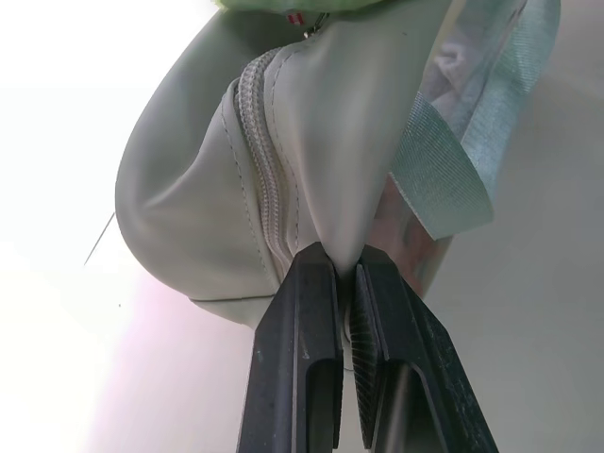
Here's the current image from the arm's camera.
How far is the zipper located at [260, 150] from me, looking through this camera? About 9.6 cm
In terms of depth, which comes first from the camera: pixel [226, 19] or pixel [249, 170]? Pixel [249, 170]
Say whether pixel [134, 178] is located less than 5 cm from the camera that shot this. No
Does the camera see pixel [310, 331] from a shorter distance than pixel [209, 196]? Yes
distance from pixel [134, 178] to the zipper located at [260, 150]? About 4.9 cm
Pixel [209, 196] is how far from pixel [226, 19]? About 7.3 cm
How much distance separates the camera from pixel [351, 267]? About 8.1 cm
